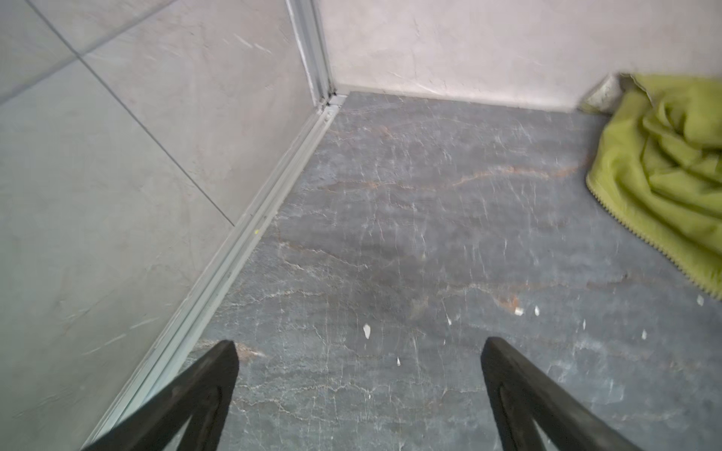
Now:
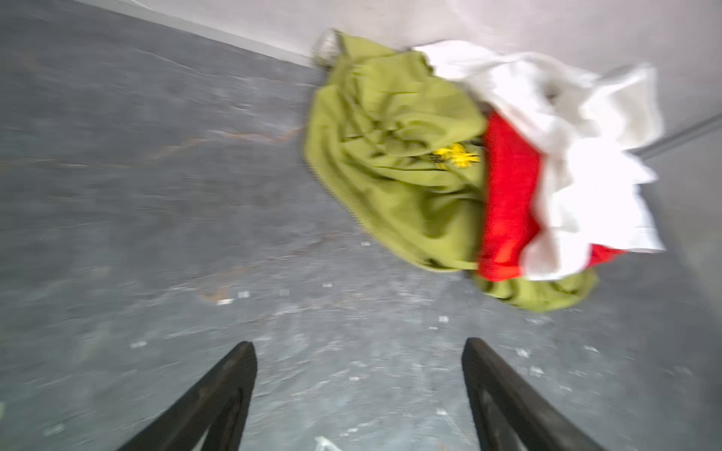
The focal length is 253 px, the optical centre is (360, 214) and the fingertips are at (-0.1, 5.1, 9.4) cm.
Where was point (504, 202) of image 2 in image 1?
out of view
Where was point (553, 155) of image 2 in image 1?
out of view
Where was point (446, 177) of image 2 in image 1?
out of view
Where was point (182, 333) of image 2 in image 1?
[481, 327]
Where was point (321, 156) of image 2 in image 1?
[618, 191]
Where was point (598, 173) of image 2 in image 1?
out of view
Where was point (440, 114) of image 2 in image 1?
out of view
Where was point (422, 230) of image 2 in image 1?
out of view
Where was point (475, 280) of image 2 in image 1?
out of view
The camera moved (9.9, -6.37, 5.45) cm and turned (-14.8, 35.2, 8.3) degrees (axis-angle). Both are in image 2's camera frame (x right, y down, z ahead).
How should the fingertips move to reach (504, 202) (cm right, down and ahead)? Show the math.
Match in image 1: out of view, so can't triangulate
Depth ≈ 22.2 cm
Right of the camera = (x − centre x) × depth / focal length = (504 − 360) × 22.2 / 253 = 12.6 cm
Down from the camera = (y − centre y) × depth / focal length = (202 − 214) × 22.2 / 253 = -1.1 cm
From the fingertips = (right, down, depth) − fingertips = (12.6, -1.1, 22.2) − (-0.1, 5.1, 9.4) = (12.7, -6.2, 12.8) cm
Between the fingers? no
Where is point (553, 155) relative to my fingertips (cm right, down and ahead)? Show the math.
Match in image 1: out of view, so can't triangulate
Depth ≈ 21.8 cm
Right of the camera ≈ 16.7 cm
Down from the camera ≈ -4.8 cm
From the fingertips = (right, down, depth) − fingertips = (16.7, -4.8, 21.8) − (-0.1, 5.1, 9.4) = (16.8, -9.9, 12.4) cm
Between the fingers? no
